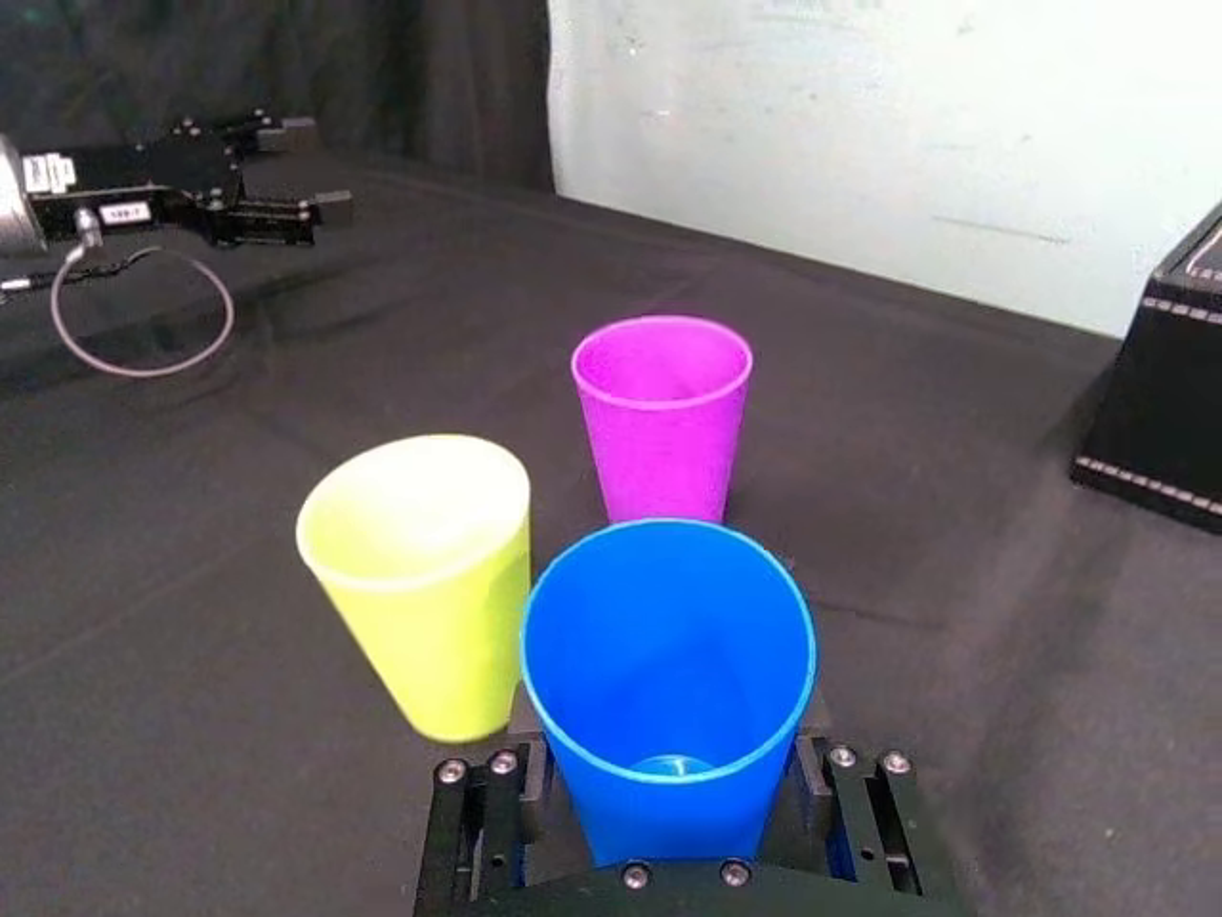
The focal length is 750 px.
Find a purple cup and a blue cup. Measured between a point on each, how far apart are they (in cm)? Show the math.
Purple cup: at (659, 381), depth ≈ 30.3 cm
Blue cup: at (669, 631), depth ≈ 18.3 cm
Difference in the image plane ≈ 7.5 cm
Depth difference = 30.3 − 18.3 = 12.0 cm
Distance = √(difference in the image plane² + depth difference²) = √(7.5² + 12.0²) = 14.2 cm
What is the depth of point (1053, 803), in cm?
21.3
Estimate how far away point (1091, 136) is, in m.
0.598
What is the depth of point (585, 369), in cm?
27.5
